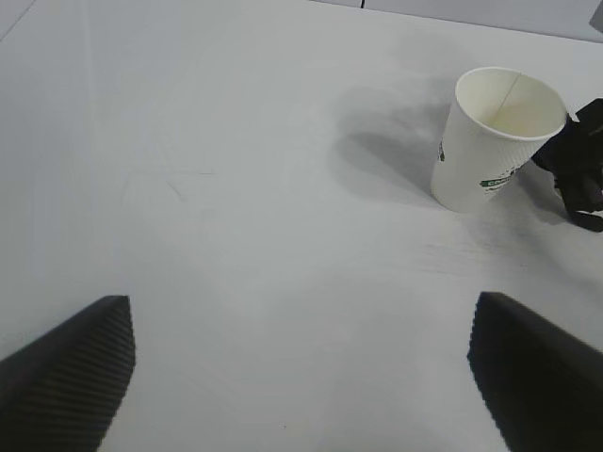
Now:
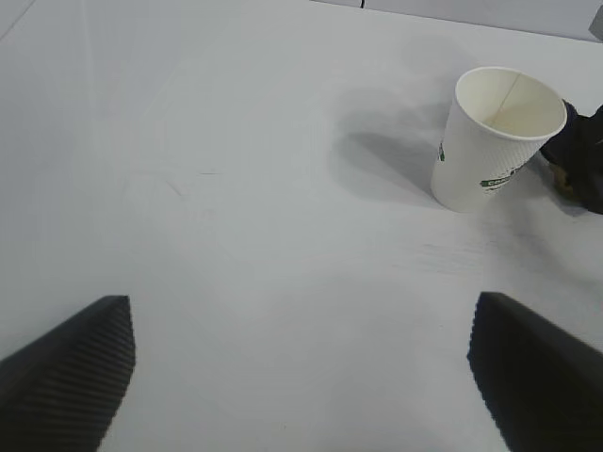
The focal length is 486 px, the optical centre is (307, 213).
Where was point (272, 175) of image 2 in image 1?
[272, 175]
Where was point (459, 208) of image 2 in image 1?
[458, 208]
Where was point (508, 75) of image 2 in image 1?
[508, 76]
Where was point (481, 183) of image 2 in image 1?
[481, 183]
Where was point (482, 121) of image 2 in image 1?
[482, 121]
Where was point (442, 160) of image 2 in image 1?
[442, 160]
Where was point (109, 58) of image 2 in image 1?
[109, 58]
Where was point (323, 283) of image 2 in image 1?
[323, 284]
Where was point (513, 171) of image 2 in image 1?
[512, 171]
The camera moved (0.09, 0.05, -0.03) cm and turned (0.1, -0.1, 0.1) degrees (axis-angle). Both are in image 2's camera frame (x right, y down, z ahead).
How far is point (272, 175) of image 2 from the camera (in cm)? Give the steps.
Match in image 1: (272, 175)
Lens distortion: small
With the camera's turn undone = (272, 175) rotated by (-0.1, 0.1, -0.1) degrees = (273, 176)
Disparity in x = 273 - 272 = 1 px, too small to triangulate
Depth ~ 48.5 cm
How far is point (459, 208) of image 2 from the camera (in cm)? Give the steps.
Match in image 1: (458, 208)
Lens distortion: small
With the camera's turn undone = (458, 208) rotated by (-0.1, 0.1, -0.1) degrees = (459, 209)
Disparity in y = 209 - 208 = 1 px, too small to triangulate
Depth ~ 47.6 cm
